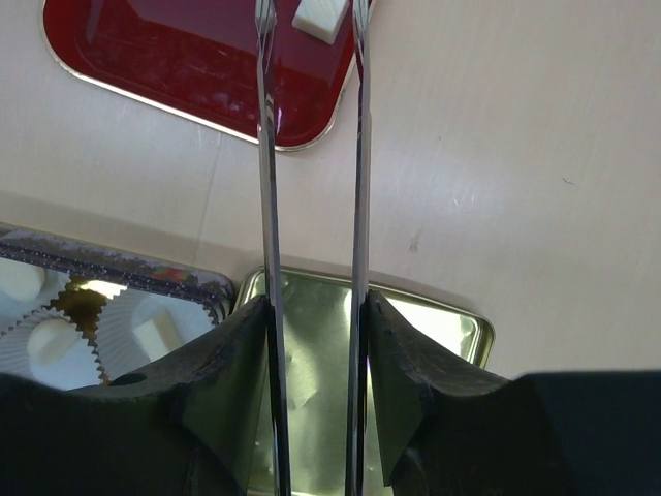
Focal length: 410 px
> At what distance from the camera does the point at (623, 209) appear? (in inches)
11.2 inches.
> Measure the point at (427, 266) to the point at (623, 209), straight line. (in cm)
14.7 centimeters.
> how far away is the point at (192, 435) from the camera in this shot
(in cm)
6.3 centimeters.
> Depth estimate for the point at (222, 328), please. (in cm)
10.8 centimeters.
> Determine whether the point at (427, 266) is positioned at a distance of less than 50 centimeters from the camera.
Yes.
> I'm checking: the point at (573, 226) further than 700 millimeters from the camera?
No.
